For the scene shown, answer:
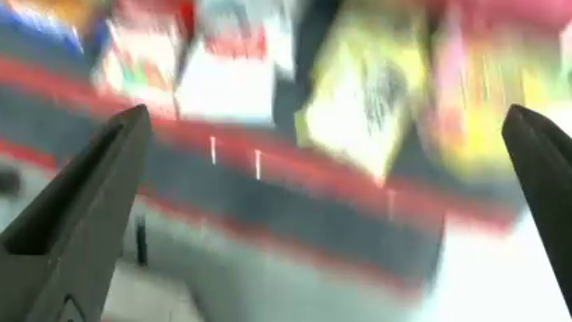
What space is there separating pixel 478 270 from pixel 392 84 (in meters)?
0.681

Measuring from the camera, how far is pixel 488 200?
634 millimetres

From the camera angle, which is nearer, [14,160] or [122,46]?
[122,46]

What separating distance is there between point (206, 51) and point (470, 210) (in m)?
0.439

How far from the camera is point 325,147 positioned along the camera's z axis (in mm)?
652

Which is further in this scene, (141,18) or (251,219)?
(251,219)

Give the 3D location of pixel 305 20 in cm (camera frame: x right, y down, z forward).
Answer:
(3.2, -22.2, 71.5)

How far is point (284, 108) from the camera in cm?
66.7

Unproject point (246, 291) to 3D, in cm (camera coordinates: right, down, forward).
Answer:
(-9.0, 31.0, 110.5)

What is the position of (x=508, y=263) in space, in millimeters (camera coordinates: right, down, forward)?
(549, 253, 1135)

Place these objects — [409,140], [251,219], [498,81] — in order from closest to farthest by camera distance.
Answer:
[498,81] → [409,140] → [251,219]

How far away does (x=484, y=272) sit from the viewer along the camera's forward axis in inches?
44.42

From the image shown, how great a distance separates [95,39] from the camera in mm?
698

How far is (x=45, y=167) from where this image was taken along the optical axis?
3.652 feet

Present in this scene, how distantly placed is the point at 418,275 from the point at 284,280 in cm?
31.1

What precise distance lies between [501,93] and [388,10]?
0.251 meters

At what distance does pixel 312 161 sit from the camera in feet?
2.155

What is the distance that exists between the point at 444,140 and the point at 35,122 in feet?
3.071

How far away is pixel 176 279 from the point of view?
43.49 inches

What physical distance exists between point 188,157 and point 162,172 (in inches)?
2.62

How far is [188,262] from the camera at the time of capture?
3.663 feet

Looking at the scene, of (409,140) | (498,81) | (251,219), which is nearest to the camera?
(498,81)

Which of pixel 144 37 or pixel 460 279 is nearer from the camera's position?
pixel 144 37
